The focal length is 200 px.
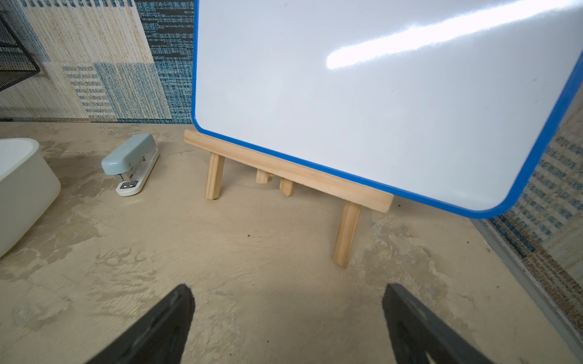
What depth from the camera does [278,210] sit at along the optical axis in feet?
0.873

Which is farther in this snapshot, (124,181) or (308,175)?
(124,181)

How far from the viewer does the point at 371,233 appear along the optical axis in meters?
0.240

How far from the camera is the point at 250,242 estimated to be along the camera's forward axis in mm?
232

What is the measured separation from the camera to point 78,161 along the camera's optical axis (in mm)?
344

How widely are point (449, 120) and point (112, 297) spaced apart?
312 millimetres

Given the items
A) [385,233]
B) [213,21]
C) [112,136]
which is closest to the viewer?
[213,21]

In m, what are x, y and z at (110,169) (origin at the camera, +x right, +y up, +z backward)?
(-0.223, 0.012, -0.257)

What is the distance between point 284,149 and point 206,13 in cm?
15.1

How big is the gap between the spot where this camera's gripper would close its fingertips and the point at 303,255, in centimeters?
12.8

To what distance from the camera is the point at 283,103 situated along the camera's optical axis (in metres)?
0.192

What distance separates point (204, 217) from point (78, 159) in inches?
10.97

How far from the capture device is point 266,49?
0.188 metres

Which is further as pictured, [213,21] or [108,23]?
[108,23]

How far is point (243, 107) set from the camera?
21.1 cm

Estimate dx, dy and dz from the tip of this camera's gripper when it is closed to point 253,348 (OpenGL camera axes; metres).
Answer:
(-0.028, -0.074, -0.067)

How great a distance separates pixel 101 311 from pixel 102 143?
0.327 m

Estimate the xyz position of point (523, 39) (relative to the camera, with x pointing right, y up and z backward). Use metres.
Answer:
(0.138, 0.077, -0.120)

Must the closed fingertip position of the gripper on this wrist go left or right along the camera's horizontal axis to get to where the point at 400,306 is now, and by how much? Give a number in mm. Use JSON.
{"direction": "right", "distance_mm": 45}

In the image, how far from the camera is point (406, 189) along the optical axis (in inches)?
6.35

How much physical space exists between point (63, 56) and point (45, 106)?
0.459ft

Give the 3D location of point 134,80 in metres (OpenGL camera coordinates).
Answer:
(-0.330, 0.198, -0.438)

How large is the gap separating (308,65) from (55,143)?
50.5cm

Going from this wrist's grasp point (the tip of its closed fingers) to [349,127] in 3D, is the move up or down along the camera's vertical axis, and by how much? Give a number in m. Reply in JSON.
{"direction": "up", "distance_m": 0.091}

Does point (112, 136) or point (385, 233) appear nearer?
point (385, 233)

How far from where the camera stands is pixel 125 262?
21.4cm

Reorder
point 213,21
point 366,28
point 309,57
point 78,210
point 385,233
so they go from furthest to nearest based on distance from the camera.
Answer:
point 78,210 > point 385,233 > point 213,21 > point 309,57 > point 366,28
